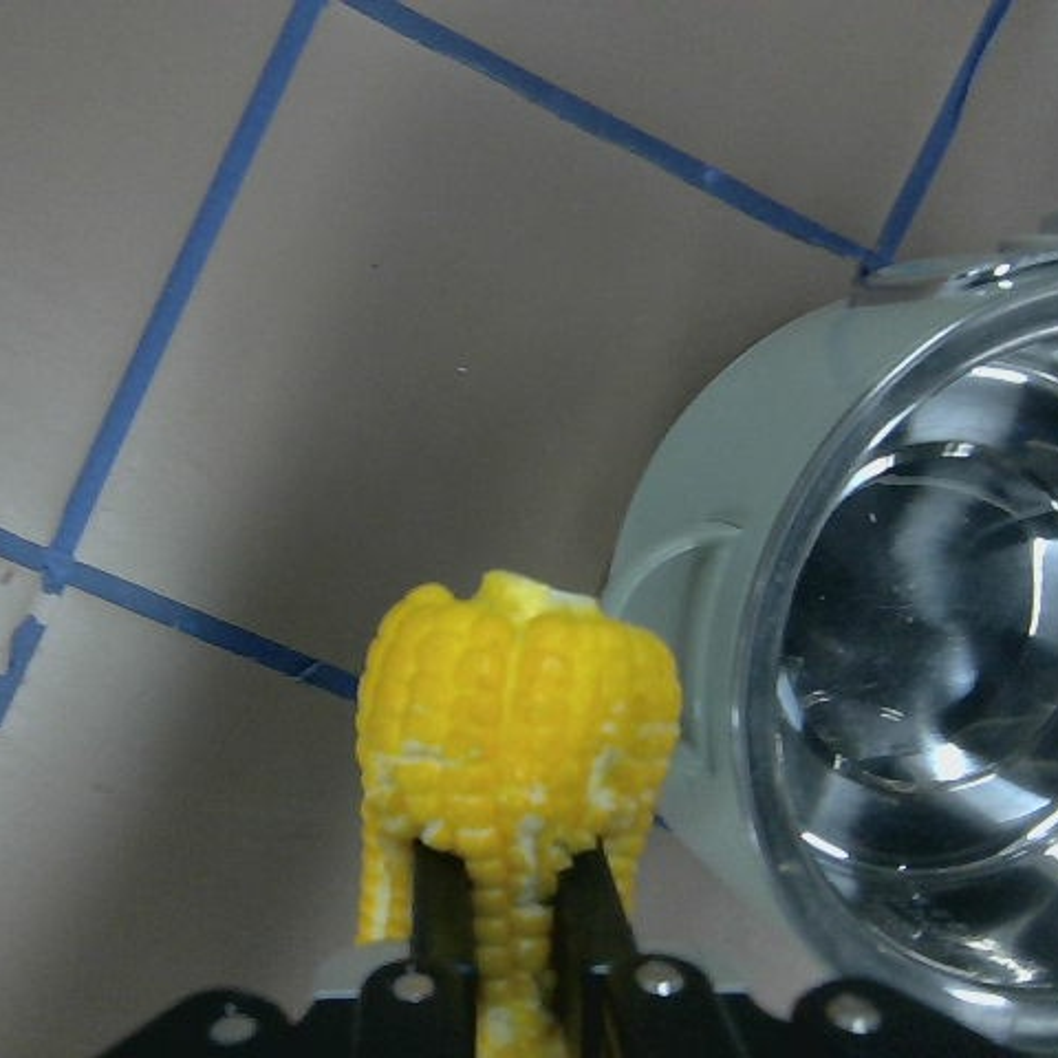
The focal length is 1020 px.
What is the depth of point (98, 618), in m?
0.387
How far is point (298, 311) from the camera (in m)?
0.383
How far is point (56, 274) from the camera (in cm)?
37.2
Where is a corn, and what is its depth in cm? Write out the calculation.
Location: (519, 710)
Opposite edges: (361, 777), (637, 855)
Apparent size = √((637 - 361)² + (855 - 777)²) = 287 px
True size ≈ 4.3 cm
Depth = focal length × true size / apparent size = 1020 × 4.3 / 287 = 15.3 cm
